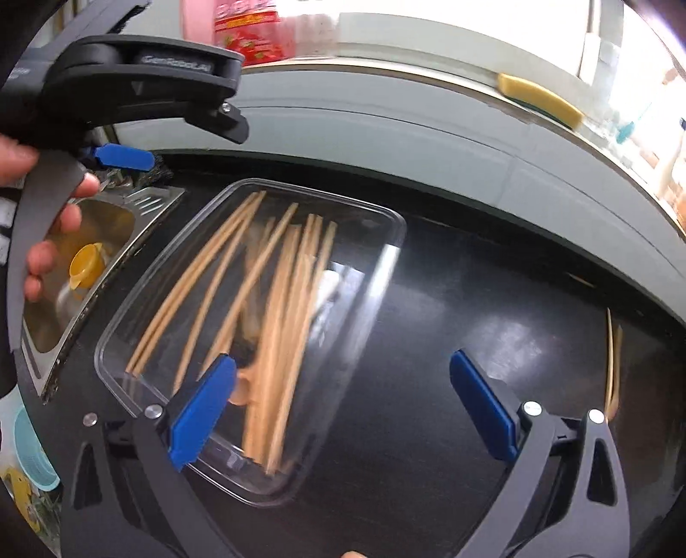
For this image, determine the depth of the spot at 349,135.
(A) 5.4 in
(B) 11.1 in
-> (B) 11.1 in
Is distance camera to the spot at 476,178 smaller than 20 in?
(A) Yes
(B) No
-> (A) Yes
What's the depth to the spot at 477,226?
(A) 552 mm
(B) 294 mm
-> (B) 294 mm
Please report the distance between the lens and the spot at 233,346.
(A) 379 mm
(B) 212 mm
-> (B) 212 mm
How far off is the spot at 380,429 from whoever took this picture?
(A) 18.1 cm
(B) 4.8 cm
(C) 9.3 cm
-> (A) 18.1 cm
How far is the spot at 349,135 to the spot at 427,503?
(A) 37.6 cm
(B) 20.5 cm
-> (A) 37.6 cm
